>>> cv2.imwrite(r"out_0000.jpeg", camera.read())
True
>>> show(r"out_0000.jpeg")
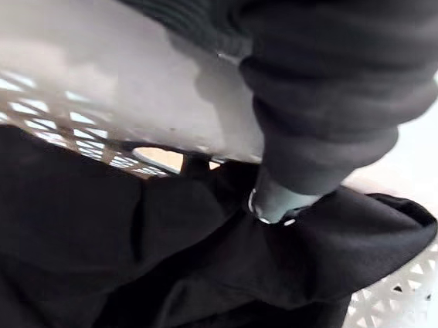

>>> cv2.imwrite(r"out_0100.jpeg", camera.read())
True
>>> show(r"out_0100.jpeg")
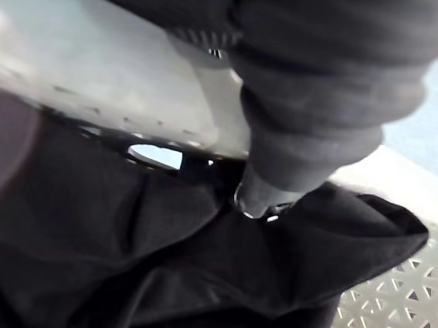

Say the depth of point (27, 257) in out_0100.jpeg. About 8.9 centimetres.
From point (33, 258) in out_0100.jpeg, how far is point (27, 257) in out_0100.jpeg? About 0.2 centimetres.
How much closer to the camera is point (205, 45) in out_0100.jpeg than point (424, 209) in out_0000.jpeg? 6.2 centimetres.
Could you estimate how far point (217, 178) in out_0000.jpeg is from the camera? About 10.2 centimetres.
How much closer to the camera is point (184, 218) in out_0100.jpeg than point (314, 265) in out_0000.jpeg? 2.0 centimetres.
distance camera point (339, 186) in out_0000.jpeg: About 11.1 centimetres.
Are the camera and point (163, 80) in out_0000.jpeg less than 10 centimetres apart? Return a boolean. True
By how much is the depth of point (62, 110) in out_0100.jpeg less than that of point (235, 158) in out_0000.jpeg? 2.3 centimetres.
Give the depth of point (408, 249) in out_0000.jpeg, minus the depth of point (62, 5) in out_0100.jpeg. 4.4 centimetres.
